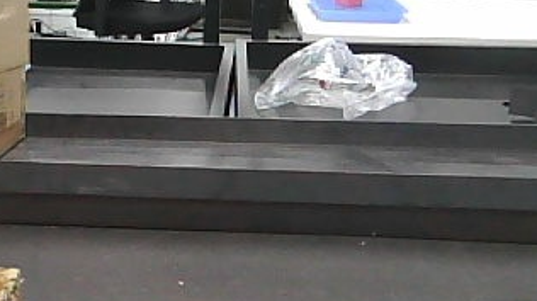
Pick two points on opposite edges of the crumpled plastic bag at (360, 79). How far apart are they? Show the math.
True size ≈ 26.8 cm
Edge pixels: (271, 73), (415, 84)
Size in pixels = √((415 - 271)² + (84 - 73)²) = 144 px
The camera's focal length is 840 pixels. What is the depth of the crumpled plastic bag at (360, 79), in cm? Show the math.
Distance = focal length · true size / size in pixels = 840 · 26.8 / 144 = 156.3 cm
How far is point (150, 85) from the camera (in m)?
1.632
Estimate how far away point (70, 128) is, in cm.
118.0
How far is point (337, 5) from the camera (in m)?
2.241
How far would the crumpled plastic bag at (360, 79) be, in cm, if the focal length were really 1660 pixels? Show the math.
Distance = focal length · true size / size in pixels = 1660 · 26.8 / 144 = 308.9 cm
